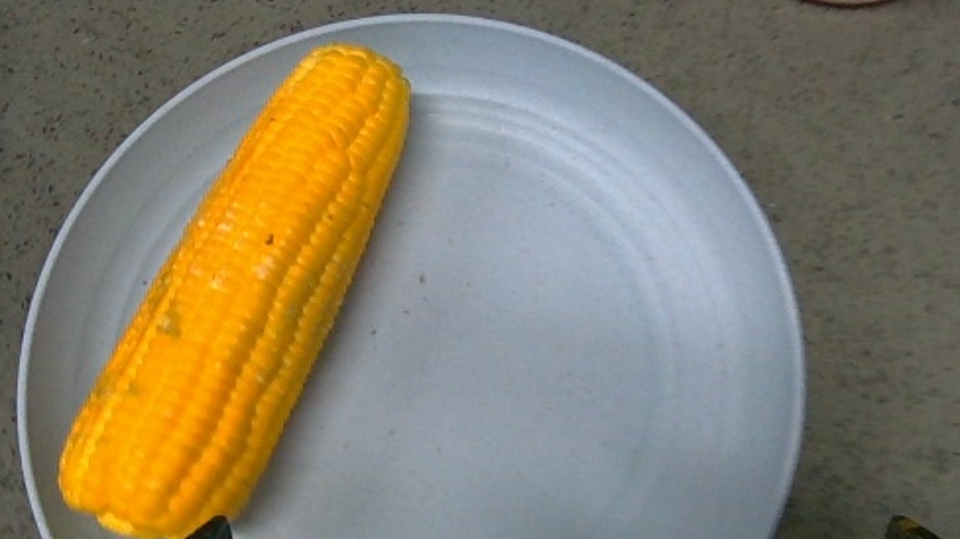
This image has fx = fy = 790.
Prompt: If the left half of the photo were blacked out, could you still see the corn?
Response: No

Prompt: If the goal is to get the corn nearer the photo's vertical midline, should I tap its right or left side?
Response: Left

